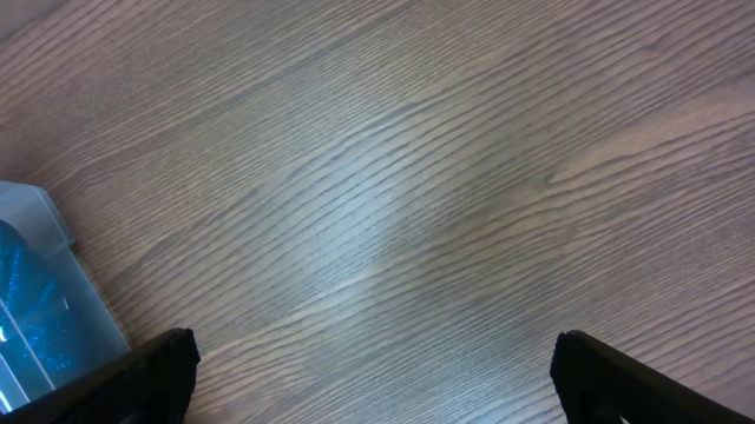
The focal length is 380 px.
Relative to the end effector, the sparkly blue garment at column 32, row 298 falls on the left.
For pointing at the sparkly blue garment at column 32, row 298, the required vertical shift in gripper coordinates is down.
